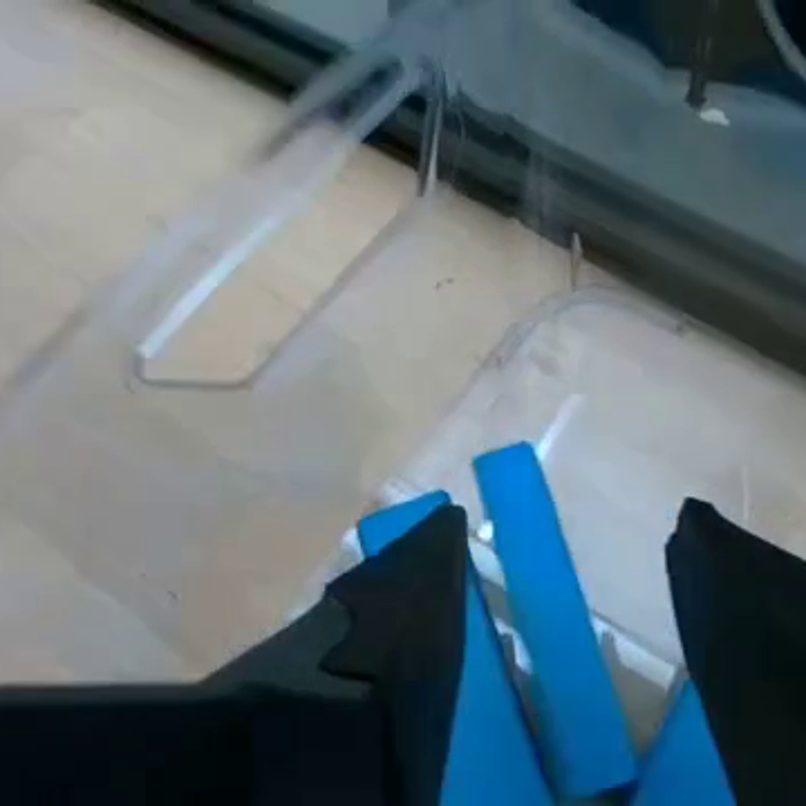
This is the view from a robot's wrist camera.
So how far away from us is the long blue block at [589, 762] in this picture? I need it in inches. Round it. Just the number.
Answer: 6
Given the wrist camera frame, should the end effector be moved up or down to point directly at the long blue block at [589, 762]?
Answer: down
